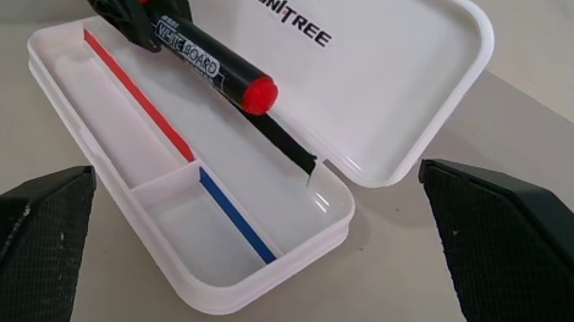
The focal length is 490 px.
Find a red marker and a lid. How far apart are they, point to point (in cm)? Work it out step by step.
Red marker: pixel (248, 88), depth ≈ 20.2 cm
Lid: pixel (370, 49), depth ≈ 19.8 cm
Offset in the image plane ≈ 5.2 cm
Depth offset = 20.2 - 19.8 = 0.4 cm
Total distance = √(offset in the image plane² + depth offset²) = √(5.2² + 0.4²) = 5.2 cm
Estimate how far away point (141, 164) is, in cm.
23.4
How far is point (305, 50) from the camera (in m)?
0.221
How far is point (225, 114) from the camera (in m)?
0.264
